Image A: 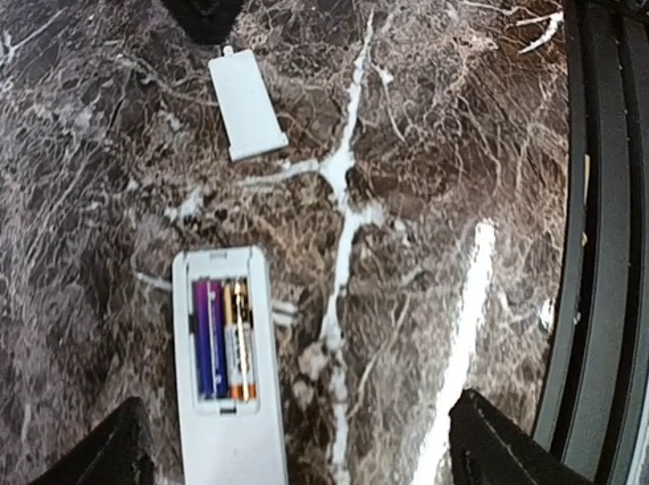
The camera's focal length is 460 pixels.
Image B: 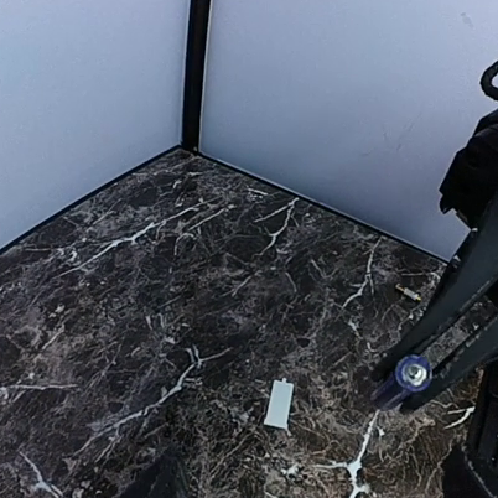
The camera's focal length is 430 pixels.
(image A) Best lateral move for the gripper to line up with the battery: left.
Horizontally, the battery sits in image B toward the right.
